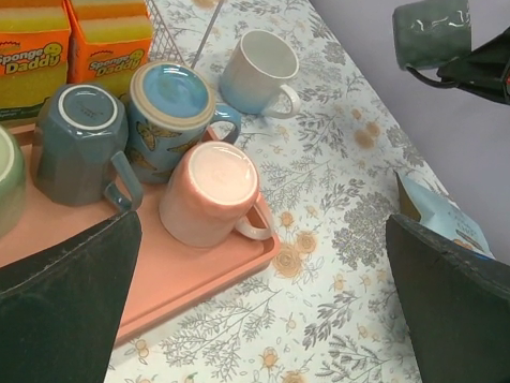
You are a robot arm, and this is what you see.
If the camera were pointing due north, would the pink mug be east or west of the handle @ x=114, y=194?
A: east
B: west
A
If the arm adds an item to the right end of the row formed by the handle and the pink mug, which one does it go next to, the pink mug or the handle?
A: the pink mug
B: the handle
A
